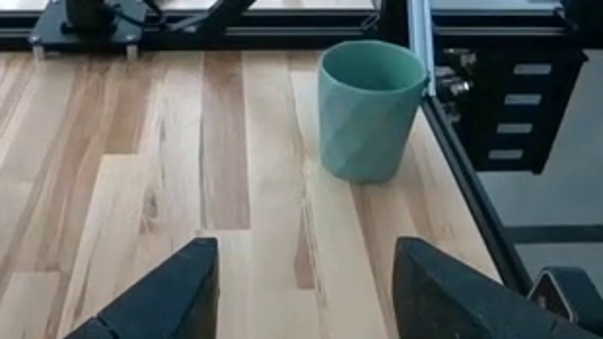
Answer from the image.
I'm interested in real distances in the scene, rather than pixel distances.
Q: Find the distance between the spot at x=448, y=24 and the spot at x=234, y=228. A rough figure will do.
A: 17in
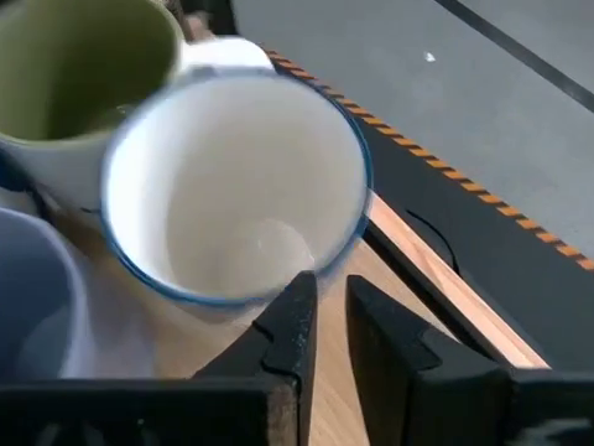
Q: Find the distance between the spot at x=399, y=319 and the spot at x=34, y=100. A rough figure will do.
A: 9in
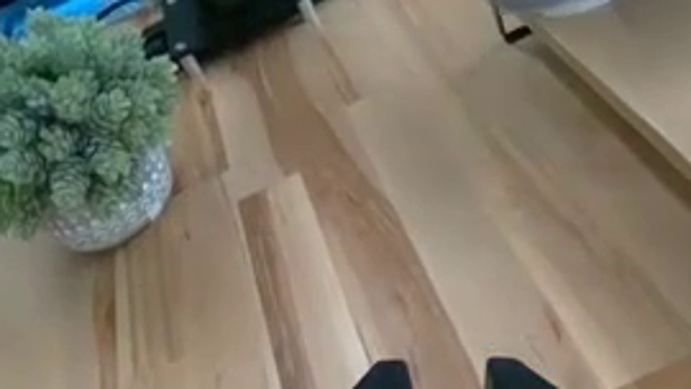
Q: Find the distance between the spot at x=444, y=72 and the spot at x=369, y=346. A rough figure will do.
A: 9in
